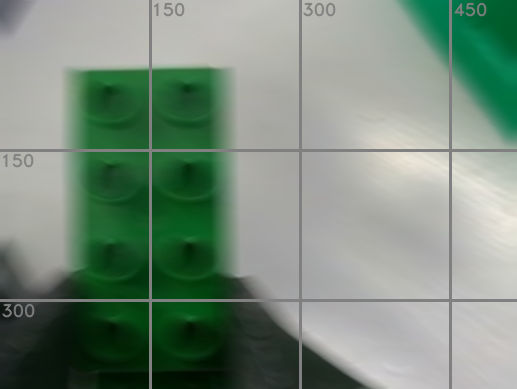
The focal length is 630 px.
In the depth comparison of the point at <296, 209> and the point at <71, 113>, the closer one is the point at <296, 209>.
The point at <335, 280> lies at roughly 39 cm from the camera.
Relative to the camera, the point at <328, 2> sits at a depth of 46 cm.
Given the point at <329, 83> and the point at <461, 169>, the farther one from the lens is the point at <329, 83>.
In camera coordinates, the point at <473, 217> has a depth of 36 cm.
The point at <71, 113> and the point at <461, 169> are 38 cm apart.
